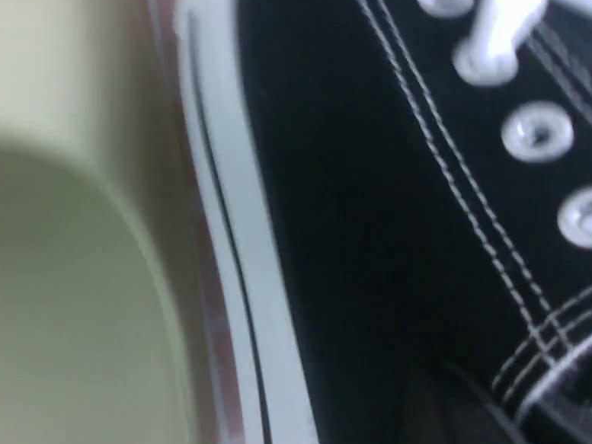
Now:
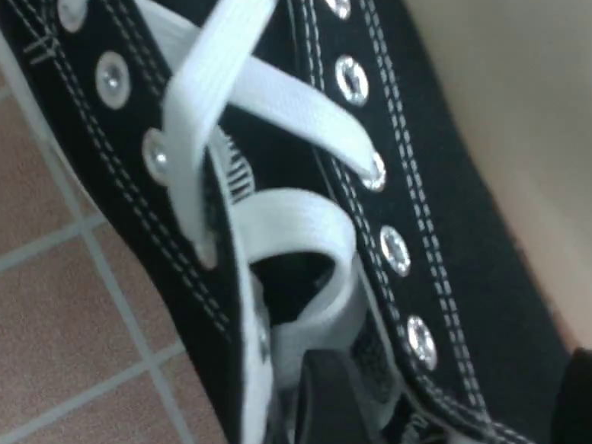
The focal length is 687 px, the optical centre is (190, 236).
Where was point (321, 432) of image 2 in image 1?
on the gripper
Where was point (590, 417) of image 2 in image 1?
on the gripper
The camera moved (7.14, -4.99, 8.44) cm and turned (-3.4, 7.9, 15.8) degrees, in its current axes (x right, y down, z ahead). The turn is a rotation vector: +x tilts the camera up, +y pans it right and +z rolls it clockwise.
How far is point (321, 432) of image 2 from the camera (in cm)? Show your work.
In image 1: it moves with the camera, so can't triangulate
Estimated depth ≈ 9.1 cm
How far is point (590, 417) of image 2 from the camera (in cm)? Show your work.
In image 1: it moves with the camera, so can't triangulate
Estimated depth ≈ 10.4 cm
